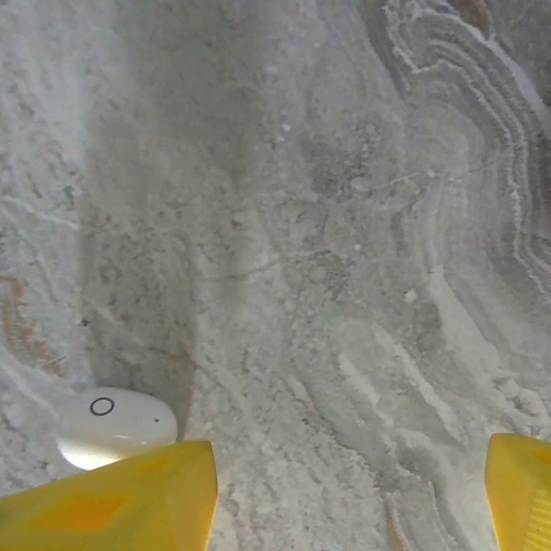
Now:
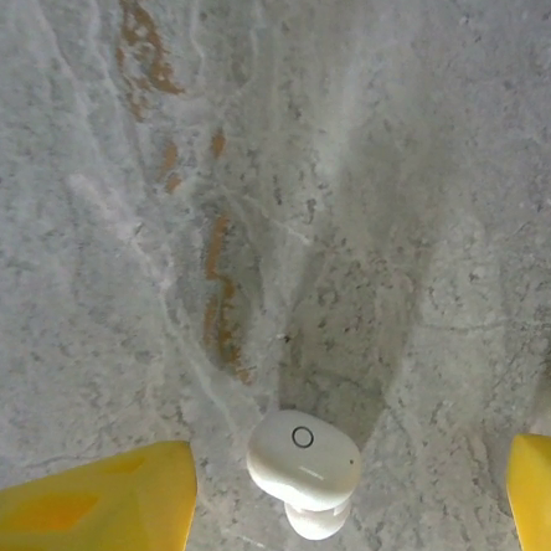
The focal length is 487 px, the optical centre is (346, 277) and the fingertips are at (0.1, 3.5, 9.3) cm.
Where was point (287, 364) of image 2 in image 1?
[92, 347]
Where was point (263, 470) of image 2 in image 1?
[75, 448]
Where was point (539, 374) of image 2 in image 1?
[327, 301]
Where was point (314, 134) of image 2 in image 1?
[51, 127]
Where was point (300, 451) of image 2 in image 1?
[100, 419]
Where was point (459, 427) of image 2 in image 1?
[271, 371]
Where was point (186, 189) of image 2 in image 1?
out of view
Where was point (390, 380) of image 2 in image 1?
[192, 340]
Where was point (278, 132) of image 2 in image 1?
[19, 132]
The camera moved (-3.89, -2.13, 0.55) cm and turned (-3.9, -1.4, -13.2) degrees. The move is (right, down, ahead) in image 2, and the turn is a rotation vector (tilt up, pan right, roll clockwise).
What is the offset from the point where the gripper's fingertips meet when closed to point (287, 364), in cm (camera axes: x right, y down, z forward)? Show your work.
Same point in image 1: (92, 347)
Lens distortion: small
Without the rotation = (92, 347) rotated by (3.9, 1.4, 13.2) degrees = (102, 256)
Disparity in x = 102 - 287 = -185 px
Pixels from centre = 102 - 346 = -244 px
Depth = (focal length * move right - pixels from centre * move ahead) / disparity = (487 * (-3.89) - (-244) * 0.55) / (-185) = (-1894.43 - (-134.2)) / (-185) = -1760.23 / (-185) = 9.5 cm
Right of the camera = (x - centre x) * depth / focal length = (287 - 346) * 9.5 / 487 = -1.2 cm
Down from the camera = (y - centre y) * depth / focal length = (364 - 277) * 9.5 / 487 = 1.7 cm
Offset = (right, down, depth) - fingertips = (-1.2, 1.7, 9.5) - (0.1, 3.5, 9.3) = (-1.3, -1.8, 0.2) cm
Between the fingers? maybe
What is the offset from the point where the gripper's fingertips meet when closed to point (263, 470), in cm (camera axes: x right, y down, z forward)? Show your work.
Same point in image 1: (75, 448)
Lens distortion: small
Without the rotation = (75, 448) rotated by (3.9, 1.4, 13.2) degrees = (68, 347)
Disparity in x = 68 - 263 = -195 px
Pixels from centre = 68 - 346 = -278 px
Depth = (focal length * move right - pixels from centre * move ahead) / disparity = (487 * (-3.89) - (-278) * 0.55) / (-195) = (-1894.43 - (-152.9)) / (-195) = -1741.53 / (-195) = 8.9 cm
Right of the camera = (x - centre x) * depth / focal length = (263 - 346) * 8.9 / 487 = -1.5 cm
Down from the camera = (y - centre y) * depth / focal length = (470 - 277) * 8.9 / 487 = 3.5 cm
Offset = (right, down, depth) - fingertips = (-1.5, 3.5, 8.9) - (0.1, 3.5, 9.3) = (-1.6, 0.0, -0.4) cm
Between the fingers? yes
